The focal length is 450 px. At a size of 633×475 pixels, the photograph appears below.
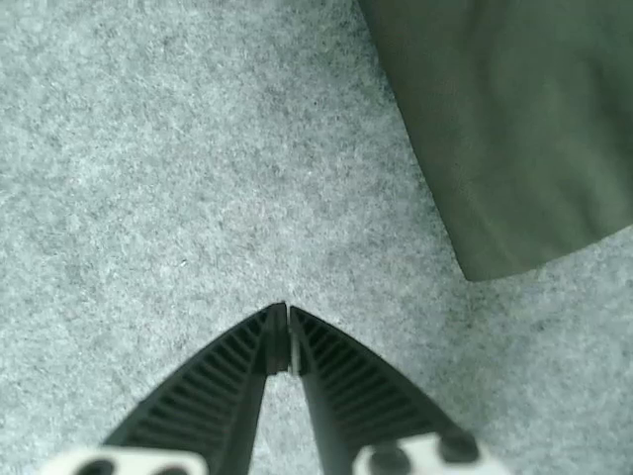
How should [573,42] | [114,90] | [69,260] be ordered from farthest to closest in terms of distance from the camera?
[69,260] > [114,90] > [573,42]

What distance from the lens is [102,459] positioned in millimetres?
72

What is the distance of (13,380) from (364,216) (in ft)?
0.69

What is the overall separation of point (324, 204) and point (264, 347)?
11.1 centimetres

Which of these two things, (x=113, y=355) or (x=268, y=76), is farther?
(x=113, y=355)

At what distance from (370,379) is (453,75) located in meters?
0.14

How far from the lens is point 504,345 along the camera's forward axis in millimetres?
234

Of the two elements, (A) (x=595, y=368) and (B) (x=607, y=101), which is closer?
(B) (x=607, y=101)

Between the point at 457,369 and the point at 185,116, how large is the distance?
18.7cm

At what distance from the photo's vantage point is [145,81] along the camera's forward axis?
0.662 ft

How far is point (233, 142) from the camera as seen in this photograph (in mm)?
208

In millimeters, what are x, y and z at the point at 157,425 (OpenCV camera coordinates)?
(-29, 35, 84)

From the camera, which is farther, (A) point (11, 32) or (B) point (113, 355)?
(B) point (113, 355)

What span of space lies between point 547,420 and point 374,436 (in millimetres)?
209

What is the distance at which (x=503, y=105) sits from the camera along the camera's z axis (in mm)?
189

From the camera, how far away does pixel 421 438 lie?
0.08 meters

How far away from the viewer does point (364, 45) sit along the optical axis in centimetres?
19.6

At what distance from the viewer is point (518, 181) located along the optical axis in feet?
0.64

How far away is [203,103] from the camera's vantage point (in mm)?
204

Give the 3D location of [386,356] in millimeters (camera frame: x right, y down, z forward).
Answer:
(38, 63, 237)

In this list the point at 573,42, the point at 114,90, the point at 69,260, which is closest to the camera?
the point at 573,42

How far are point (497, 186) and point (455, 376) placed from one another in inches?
4.14

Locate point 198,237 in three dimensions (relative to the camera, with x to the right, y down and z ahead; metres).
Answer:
(-0.058, -0.001, 0.220)
